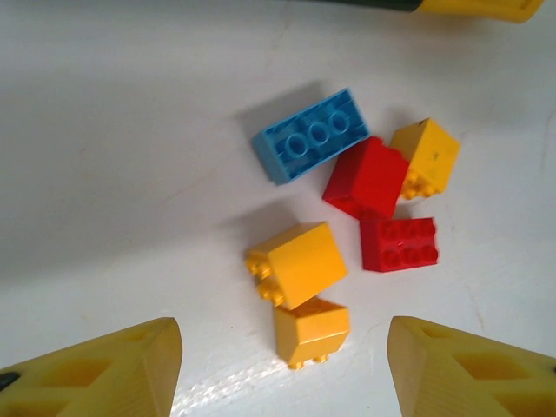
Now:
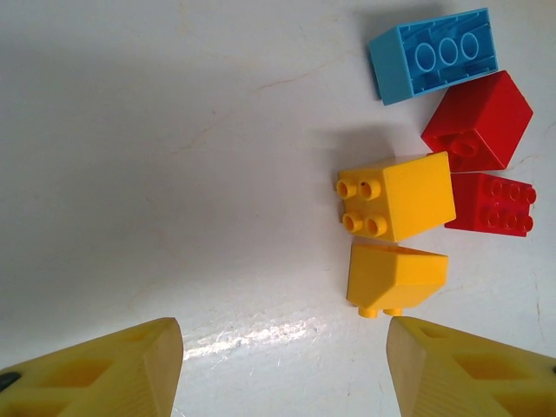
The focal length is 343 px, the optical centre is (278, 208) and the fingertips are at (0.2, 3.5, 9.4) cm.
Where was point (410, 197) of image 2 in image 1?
[298, 269]
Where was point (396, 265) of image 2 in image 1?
[297, 327]
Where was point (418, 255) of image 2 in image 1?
[317, 314]
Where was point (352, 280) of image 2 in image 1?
[277, 338]
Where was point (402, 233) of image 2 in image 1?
[298, 299]
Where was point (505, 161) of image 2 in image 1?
[389, 211]
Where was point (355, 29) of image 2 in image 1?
[239, 129]
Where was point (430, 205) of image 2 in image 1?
[319, 270]
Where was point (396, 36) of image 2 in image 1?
[264, 138]
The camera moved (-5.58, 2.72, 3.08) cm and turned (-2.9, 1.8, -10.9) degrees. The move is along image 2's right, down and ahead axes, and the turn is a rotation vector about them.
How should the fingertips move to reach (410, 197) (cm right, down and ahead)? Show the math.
Match in image 1: (298, 269)
Lens distortion: small
Corrected for the turn = (298, 269) rotated by (2.9, -1.8, 10.9) degrees = (277, 253)
Disparity in x = 277 - 410 = -133 px
Pixels from centre = 277 - 278 = -1 px
Depth = (focal length · move right - pixels from centre · move ahead) / disparity = (343 · (-5.58) - (-1) · 3.08) / (-133) = (-1913.94 - (-3.08)) / (-133) = -1910.86 / (-133) = 14.4 cm
Right of the camera = (x - centre x) · depth / focal length = (410 - 278) · 14.4 / 343 = 5.5 cm
Down from the camera = (y - centre y) · depth / focal length = (197 - 208) · 14.4 / 343 = -0.5 cm
Offset = (right, down, depth) - fingertips = (5.5, -0.5, 14.4) - (0.2, 3.5, 9.4) = (5.3, -4.0, 5.0) cm
If I closed now, would that point be between the fingertips? no
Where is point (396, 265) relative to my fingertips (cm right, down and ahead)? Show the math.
Match in image 1: (297, 327)
Lens distortion: small
Corrected for the turn = (297, 327) rotated by (2.9, -1.8, 10.9) degrees = (265, 308)
Disparity in x = 265 - 396 = -131 px
Pixels from centre = 265 - 278 = -13 px
Depth = (focal length · move right - pixels from centre · move ahead) / disparity = (343 · (-5.58) - (-13) · 3.08) / (-131) = (-1913.94 - (-40.04)) / (-131) = -1873.9 / (-131) = 14.3 cm
Right of the camera = (x - centre x) · depth / focal length = (396 - 278) · 14.3 / 343 = 4.9 cm
Down from the camera = (y - centre y) · depth / focal length = (265 - 208) · 14.3 / 343 = 2.4 cm
Offset = (right, down, depth) - fingertips = (4.9, 2.4, 14.3) - (0.2, 3.5, 9.4) = (4.7, -1.1, 4.9) cm
If I closed now, would that point be between the fingertips? no
